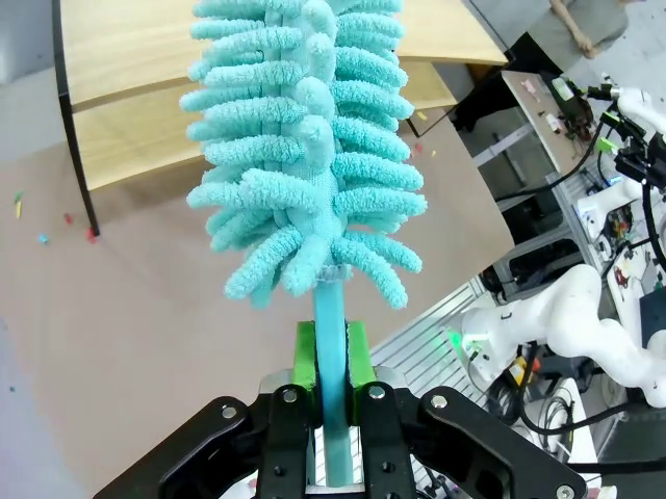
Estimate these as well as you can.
Please estimate how far the fluffy teal duster at pixel <303, 156> lies from the spot at <41, 281>. Measure in cm.

Around 61.2 cm, point to point.

distance from camera to the spot at <221, 47>, in cm?

About 9.1 cm from the camera.

Tell me the distance between the camera and the shelves at pixel <126, 53>. Measure in cm.

30.1 cm from the camera.

quick q: the spot at <22, 165> farther from cam than the spot at <508, 390>? True or false?

false

how far away is the fluffy teal duster at pixel <303, 156> from the camera in this shot
Measure in cm.

9.4 cm.

Tell me by how much the spot at <41, 281> is farther from the camera than the spot at <283, 76>. Measure in cm.

The gap is 39.3 cm.

